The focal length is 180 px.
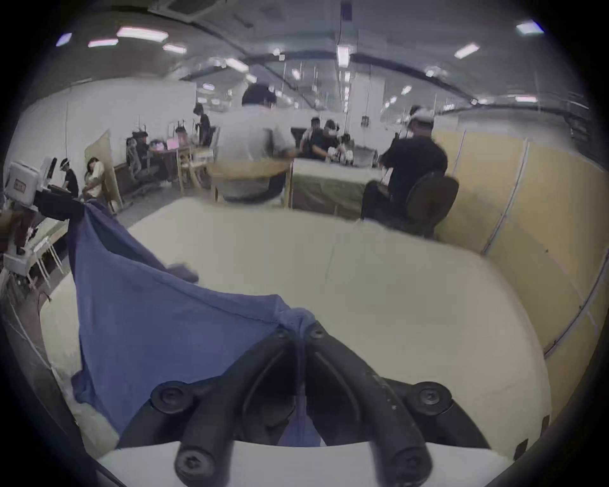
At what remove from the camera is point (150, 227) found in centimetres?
67.0

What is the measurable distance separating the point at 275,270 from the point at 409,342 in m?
0.423

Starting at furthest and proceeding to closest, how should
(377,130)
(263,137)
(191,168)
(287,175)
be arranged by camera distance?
(377,130)
(191,168)
(287,175)
(263,137)

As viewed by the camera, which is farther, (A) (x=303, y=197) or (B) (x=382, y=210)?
(A) (x=303, y=197)

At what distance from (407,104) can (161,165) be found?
742.2 cm

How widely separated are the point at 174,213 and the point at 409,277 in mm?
1138

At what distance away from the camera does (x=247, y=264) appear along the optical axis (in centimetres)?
54.2

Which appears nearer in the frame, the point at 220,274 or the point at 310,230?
the point at 220,274

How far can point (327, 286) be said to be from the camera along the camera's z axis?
49.7cm

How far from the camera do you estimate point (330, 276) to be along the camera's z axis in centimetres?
53.5

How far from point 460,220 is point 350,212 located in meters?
1.204

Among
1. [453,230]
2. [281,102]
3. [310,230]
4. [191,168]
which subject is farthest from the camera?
[281,102]

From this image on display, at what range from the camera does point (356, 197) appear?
1.686 m

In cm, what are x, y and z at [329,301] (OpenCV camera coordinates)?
(6.5, 15.0, 45.5)

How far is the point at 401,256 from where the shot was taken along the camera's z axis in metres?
0.655

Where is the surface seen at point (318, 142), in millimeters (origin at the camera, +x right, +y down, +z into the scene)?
(211, -1554, 2473)

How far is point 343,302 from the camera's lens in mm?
453

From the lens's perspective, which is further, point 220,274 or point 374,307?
point 220,274

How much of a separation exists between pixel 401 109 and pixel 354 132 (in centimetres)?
202.0

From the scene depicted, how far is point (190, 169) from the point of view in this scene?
7.951 ft

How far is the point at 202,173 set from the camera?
3008 mm

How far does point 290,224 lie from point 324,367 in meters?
0.734

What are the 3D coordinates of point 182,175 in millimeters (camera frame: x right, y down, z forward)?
(-2184, -1219, 2588)
